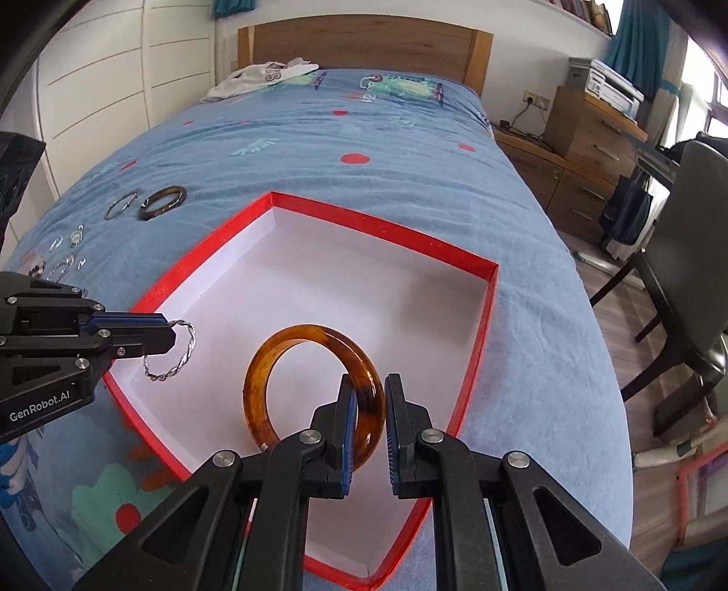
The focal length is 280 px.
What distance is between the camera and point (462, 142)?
56.0 cm

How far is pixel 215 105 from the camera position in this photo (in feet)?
2.726

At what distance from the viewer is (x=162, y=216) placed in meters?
0.257

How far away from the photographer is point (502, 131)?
44.22 inches

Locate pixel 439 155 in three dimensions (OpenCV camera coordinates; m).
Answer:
(0.127, -0.288, 0.453)

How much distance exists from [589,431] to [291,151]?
0.528 metres

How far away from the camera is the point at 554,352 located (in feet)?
0.614

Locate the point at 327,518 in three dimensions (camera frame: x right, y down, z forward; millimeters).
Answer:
(-21, 104, 111)

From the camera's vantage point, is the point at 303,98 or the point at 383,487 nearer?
the point at 383,487

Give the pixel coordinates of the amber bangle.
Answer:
(269, 362)

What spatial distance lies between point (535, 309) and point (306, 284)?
0.631 feet

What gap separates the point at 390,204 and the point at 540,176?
4.501 ft

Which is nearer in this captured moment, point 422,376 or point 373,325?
point 422,376

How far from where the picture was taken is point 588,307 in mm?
241

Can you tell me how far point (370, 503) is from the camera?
117 millimetres

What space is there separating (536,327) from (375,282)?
137mm

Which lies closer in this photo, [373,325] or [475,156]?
[373,325]

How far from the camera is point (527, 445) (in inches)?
5.47
